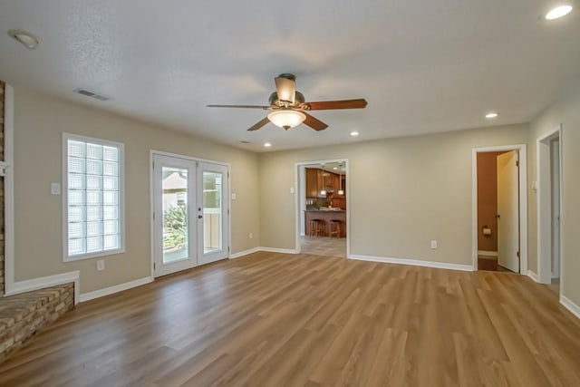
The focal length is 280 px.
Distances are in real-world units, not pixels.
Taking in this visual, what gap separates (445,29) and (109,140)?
4.09m

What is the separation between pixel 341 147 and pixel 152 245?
4.10 metres

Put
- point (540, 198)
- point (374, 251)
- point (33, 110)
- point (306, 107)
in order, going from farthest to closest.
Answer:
1. point (374, 251)
2. point (540, 198)
3. point (33, 110)
4. point (306, 107)

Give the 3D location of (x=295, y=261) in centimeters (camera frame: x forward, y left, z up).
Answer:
(571, -12, -140)

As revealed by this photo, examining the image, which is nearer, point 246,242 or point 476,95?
point 476,95

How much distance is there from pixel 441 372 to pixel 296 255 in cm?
445

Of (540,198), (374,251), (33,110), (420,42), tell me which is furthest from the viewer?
(374,251)

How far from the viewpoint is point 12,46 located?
220 centimetres

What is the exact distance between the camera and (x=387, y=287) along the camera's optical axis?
395cm

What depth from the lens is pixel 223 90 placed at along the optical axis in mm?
3045

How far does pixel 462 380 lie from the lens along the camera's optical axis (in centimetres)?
194

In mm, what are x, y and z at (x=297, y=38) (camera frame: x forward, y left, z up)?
(2088, -58, 1164)

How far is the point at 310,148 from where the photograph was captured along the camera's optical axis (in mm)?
6391

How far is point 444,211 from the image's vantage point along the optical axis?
5.07 meters

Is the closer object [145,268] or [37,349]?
[37,349]

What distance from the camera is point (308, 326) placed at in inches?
109

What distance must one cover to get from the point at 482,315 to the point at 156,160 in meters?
4.87

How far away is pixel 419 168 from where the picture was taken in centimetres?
529

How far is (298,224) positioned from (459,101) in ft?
13.4

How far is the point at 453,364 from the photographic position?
6.95ft

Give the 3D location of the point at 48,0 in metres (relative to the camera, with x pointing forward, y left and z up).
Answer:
(1.70, 1.47, 1.18)

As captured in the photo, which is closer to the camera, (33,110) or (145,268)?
(33,110)

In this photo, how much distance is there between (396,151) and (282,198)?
2754 mm
